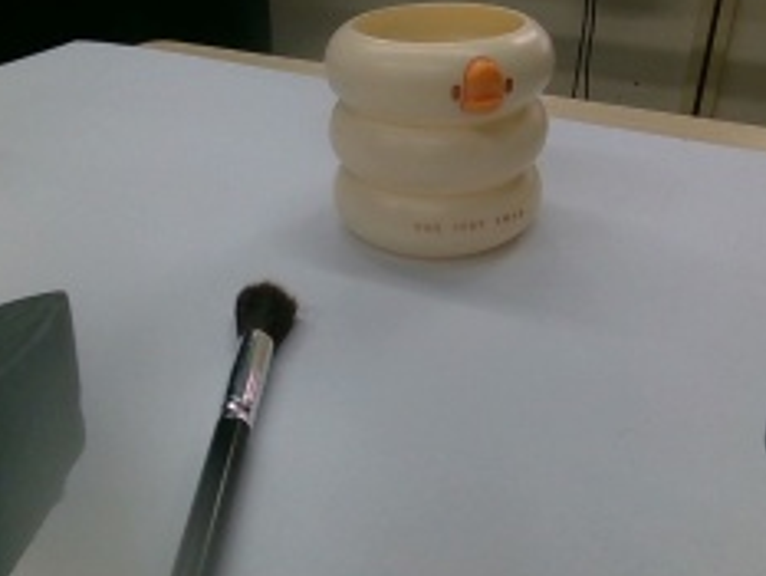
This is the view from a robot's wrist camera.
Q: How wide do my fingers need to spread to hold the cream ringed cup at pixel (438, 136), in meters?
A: approx. 0.097 m
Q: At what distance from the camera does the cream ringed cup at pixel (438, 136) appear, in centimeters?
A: approx. 30.5 cm
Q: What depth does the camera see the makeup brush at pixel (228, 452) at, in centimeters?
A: approx. 22.9 cm
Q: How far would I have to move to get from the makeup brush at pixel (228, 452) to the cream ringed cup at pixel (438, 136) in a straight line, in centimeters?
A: approx. 15.8 cm
